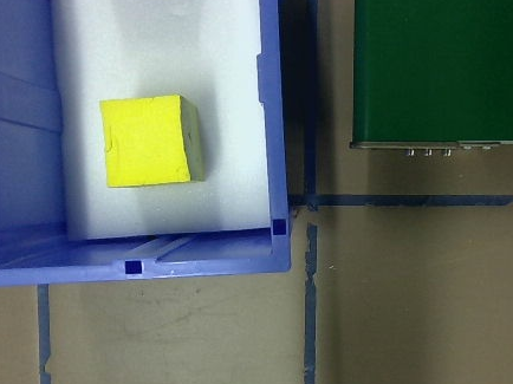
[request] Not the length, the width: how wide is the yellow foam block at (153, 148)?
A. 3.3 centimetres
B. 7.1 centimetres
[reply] B
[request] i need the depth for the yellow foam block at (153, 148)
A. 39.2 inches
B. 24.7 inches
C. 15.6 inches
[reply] C
